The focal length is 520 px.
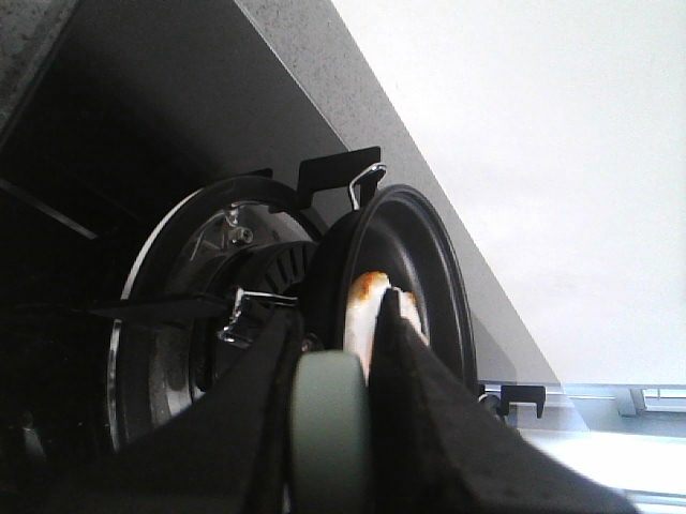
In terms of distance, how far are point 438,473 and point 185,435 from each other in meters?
0.032

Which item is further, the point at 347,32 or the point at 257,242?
the point at 347,32

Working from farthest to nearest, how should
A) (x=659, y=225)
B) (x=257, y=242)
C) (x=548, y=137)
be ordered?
(x=659, y=225) > (x=548, y=137) > (x=257, y=242)

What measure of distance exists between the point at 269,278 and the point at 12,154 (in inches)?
4.04

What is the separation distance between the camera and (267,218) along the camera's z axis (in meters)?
0.275

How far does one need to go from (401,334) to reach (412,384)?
20 mm

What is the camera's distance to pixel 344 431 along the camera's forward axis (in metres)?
0.092

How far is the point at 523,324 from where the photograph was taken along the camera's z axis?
91.5 centimetres

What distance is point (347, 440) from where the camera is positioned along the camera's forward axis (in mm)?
92

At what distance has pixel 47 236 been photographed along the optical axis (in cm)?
18.5

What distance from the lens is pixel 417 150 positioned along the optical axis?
54.0 cm

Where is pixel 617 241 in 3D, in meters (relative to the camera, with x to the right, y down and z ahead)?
(0.330, 0.010, 0.638)

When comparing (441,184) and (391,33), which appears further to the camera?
(441,184)

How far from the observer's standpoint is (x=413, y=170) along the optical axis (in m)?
0.523

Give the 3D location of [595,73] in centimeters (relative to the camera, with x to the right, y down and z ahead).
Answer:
(20.0, -12.7, 42.1)

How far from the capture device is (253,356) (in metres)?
0.097

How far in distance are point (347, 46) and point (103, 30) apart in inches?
9.45

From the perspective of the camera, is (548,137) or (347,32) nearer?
(347,32)

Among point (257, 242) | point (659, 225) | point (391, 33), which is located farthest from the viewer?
point (659, 225)

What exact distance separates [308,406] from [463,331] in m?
0.226

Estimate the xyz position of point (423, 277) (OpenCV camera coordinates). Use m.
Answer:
(0.045, 0.025, 0.295)

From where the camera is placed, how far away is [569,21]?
0.385 meters

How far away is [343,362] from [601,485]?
0.160ft
